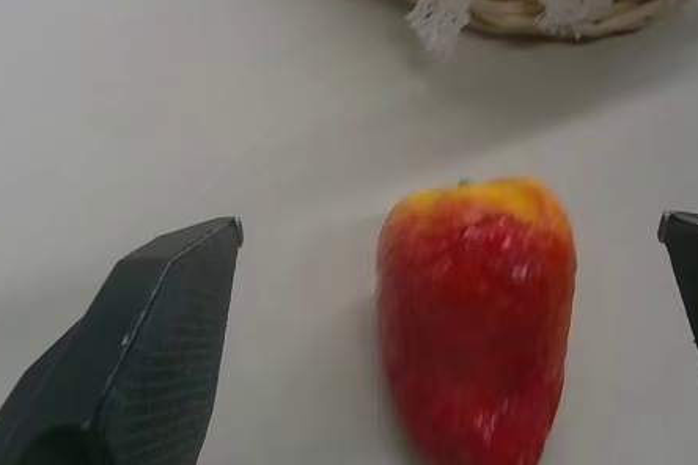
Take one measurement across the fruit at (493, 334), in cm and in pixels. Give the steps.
Actual size ≈ 4.1 cm
Edges: (379, 334), (568, 334)
Size in the image = 568 - 379 = 189 px
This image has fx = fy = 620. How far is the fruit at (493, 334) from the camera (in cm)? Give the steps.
Distance = focal length × actual size / size in the image = 620 × 4.1 / 189 = 13.4 cm
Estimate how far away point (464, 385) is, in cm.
12.8
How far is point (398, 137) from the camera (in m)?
0.205
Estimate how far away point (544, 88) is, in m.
0.226
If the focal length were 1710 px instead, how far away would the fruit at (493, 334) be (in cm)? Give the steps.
Distance = focal length × actual size / size in the image = 1710 × 4.1 / 189 = 37.1 cm
